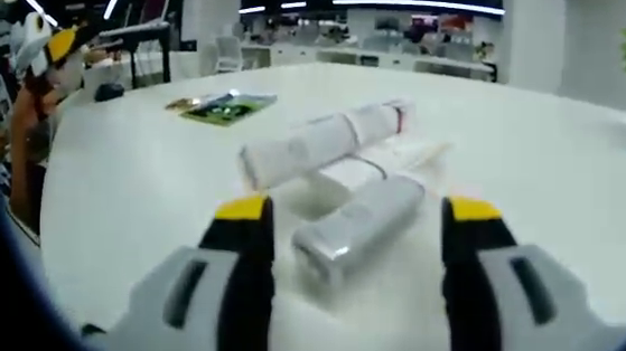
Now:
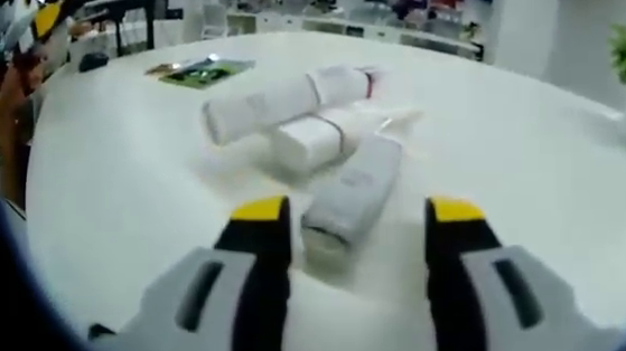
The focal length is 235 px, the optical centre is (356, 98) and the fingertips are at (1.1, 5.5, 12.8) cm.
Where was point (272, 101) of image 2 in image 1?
[311, 144]
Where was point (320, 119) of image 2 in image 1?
[360, 159]
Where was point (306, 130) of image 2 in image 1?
[347, 172]
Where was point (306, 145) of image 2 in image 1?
[349, 188]
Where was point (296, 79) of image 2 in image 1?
[330, 120]
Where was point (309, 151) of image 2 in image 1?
[352, 193]
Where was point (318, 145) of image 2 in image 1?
[361, 187]
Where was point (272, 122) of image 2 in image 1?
[312, 166]
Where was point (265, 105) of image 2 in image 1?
[305, 149]
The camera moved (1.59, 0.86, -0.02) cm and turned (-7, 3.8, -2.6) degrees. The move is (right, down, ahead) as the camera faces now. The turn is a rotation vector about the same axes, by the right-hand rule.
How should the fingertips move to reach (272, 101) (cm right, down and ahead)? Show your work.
Same point in image 1: (311, 144)
Lens distortion: too large to triangulate
Depth by eye ≈ 15.2 cm
Right of the camera ≈ -5.7 cm
Down from the camera ≈ 0.2 cm
Offset = (right, down, depth) - fingertips = (-5.7, 0.2, 15.2) - (1.1, 5.5, 12.8) = (-6.8, -5.3, 2.4) cm
Would the fingertips close on that exact spot? no
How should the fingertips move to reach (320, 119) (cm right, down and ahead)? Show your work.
Same point in image 1: (360, 159)
Lens distortion: small
Without the rotation = (360, 159) rotated by (7, -3.8, 2.6) degrees = (342, 129)
Parallax in x = 342 - 320 = 22 px
Pixels from centre = 342 - 356 = -14 px
Depth = (focal length · move right - pixels from centre · move ahead) / parallax = (235 · 1.59 - (-14) · (-0.02)) / 22 = (373.65 - 0.28) / 22 = 373.37 / 22 = 17.0 cm
Right of the camera = (x - centre x) · depth / focal length = (320 - 356) · 17.0 / 235 = -2.6 cm
Down from the camera = (y - centre y) · depth / focal length = (119 - 98) · 17.0 / 235 = 1.5 cm
Offset = (right, down, depth) - fingertips = (-2.6, 1.5, 17.0) - (1.1, 5.5, 12.8) = (-3.7, -4.0, 4.2) cm
Would the fingertips close on that exact spot? no
